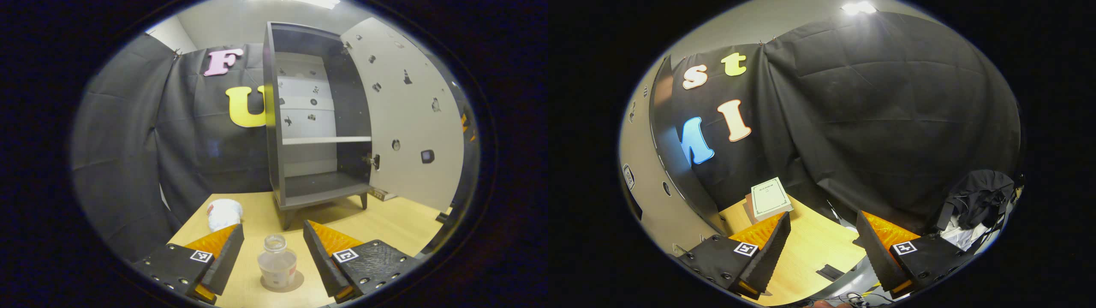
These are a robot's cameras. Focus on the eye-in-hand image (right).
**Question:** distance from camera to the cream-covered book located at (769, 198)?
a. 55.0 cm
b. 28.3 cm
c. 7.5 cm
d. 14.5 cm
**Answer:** a

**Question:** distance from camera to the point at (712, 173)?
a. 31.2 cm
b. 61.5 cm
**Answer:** b

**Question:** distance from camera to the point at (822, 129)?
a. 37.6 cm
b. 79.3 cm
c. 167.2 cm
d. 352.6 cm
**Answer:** b

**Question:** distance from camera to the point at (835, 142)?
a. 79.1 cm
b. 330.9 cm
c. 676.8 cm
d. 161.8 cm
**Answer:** a

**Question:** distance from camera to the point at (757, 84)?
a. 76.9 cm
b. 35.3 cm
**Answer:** a

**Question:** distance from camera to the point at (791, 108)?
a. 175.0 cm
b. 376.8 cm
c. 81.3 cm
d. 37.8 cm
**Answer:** c

